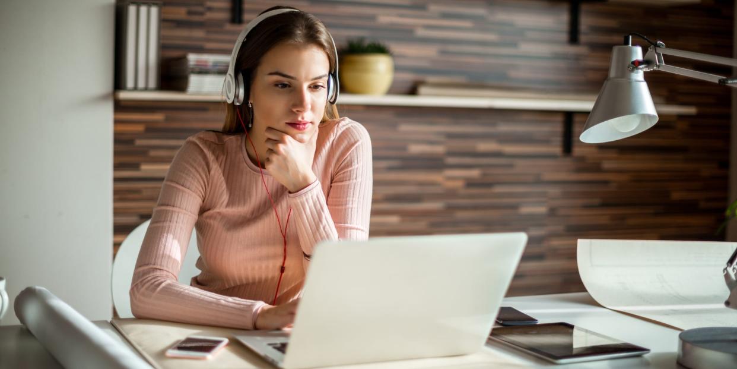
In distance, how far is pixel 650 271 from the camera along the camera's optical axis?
1457 mm

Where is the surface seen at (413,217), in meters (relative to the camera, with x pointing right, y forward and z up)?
(0.17, 2.84, -0.13)

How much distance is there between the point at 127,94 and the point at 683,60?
7.36 feet

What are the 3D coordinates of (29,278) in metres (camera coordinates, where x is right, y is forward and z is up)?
(-1.06, 2.31, -0.30)

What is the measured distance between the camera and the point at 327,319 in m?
0.87

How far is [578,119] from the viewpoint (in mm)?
3043

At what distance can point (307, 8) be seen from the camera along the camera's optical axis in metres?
2.62

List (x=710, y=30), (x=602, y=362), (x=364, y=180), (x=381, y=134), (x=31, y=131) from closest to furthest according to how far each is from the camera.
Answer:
1. (x=602, y=362)
2. (x=364, y=180)
3. (x=31, y=131)
4. (x=381, y=134)
5. (x=710, y=30)

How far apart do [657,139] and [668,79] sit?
10.2 inches

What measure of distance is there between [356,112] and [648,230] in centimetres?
145

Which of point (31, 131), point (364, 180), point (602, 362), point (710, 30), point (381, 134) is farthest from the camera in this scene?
point (710, 30)

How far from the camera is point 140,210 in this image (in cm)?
246

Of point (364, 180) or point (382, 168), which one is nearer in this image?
point (364, 180)

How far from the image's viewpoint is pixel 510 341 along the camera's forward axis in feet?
3.55

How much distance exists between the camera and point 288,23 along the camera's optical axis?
147 cm

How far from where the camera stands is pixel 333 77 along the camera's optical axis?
156 cm

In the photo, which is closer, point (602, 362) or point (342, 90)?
point (602, 362)

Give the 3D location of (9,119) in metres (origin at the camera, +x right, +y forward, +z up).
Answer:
(-1.10, 2.26, 0.20)

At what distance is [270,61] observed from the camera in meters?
1.47

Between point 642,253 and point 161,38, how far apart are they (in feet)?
5.56

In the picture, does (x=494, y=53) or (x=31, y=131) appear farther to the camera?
(x=494, y=53)

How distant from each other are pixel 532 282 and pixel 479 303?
7.09 feet

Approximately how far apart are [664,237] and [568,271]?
494 millimetres
